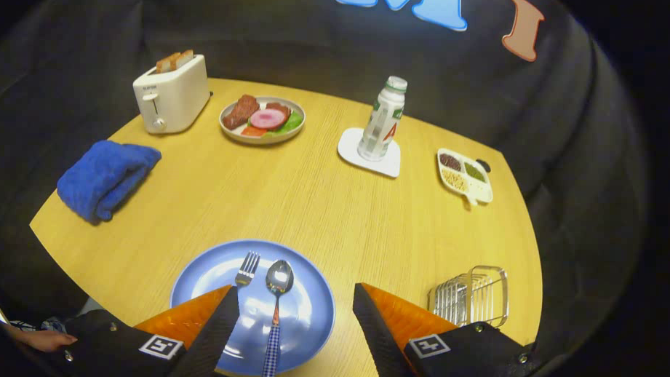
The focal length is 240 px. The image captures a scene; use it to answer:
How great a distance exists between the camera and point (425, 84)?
56.9cm

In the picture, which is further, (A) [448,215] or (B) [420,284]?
(A) [448,215]

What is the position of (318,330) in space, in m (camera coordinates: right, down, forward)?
(-0.012, 0.192, 0.234)

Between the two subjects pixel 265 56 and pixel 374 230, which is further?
pixel 265 56

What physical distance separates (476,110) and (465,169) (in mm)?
237

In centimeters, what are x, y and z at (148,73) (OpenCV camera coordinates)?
(-39.3, -30.2, 34.3)

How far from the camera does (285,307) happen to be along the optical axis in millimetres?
252

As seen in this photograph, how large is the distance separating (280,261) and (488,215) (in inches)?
17.83

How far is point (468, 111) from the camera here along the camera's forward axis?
594 mm

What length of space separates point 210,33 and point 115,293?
814 mm

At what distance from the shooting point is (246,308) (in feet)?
0.781

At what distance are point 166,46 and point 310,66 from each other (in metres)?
0.556

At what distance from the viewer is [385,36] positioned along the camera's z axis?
48.3cm

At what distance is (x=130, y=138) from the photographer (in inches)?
16.67

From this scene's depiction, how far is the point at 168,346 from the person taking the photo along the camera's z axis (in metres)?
0.053

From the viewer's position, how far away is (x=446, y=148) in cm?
60.0

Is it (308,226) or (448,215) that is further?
(448,215)

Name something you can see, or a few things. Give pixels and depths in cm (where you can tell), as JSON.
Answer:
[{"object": "small divided dish", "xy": [465, 176], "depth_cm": 51.1}, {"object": "spoon", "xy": [278, 303], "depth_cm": 25.3}, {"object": "wire cutlery holder", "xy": [469, 296]}, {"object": "blue plate", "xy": [306, 287], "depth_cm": 27.6}, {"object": "bottle", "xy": [383, 118], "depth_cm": 41.0}, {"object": "table", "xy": [296, 193], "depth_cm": 39.5}]
